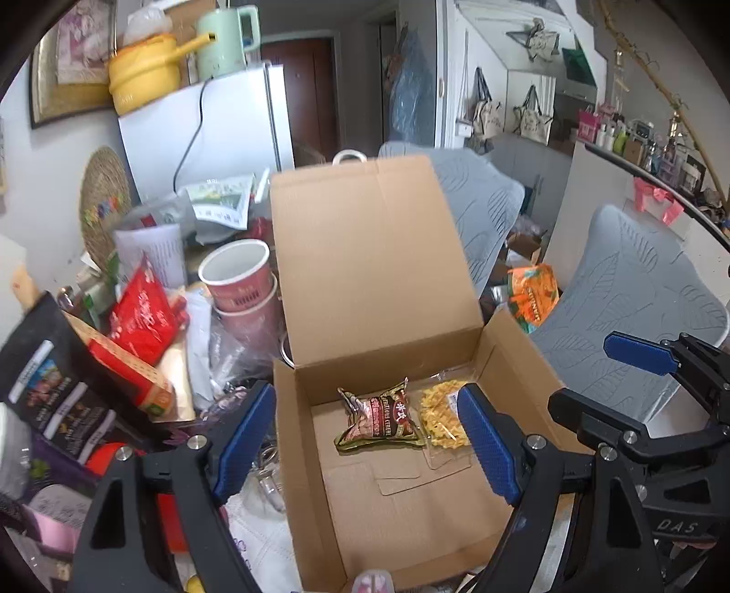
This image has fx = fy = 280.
Which is the closer of the two, pixel (575,177) or pixel (550,222)?
[a] pixel (575,177) [b] pixel (550,222)
[a] pixel (575,177)

In this picture, how far from the camera is pixel (283,425)?
[a] 213 mm [b] 778 mm [c] 407 mm [d] 112 mm
[a] 213 mm

Next: pixel (495,293) or pixel (407,468), which is closer to the camera?
[a] pixel (495,293) [b] pixel (407,468)
[b] pixel (407,468)

From the camera's point of view, is pixel (281,344) more than 500 mm away?
[a] Yes [b] No
[b] No

Need depth of pixel (516,290) from the camera.
[a] 710 mm [b] 396 mm [c] 1273 mm [d] 220 mm
[c] 1273 mm

In three-dimensional space, how far apart are pixel (283,425) and pixel (550,222)?
[a] 1394 mm [b] 930 mm [c] 2089 mm
[c] 2089 mm

Using depth, how far is pixel (575,177) from pixel (495,293)?
[a] 179 mm [b] 302 mm [c] 854 mm [d] 508 mm
[c] 854 mm

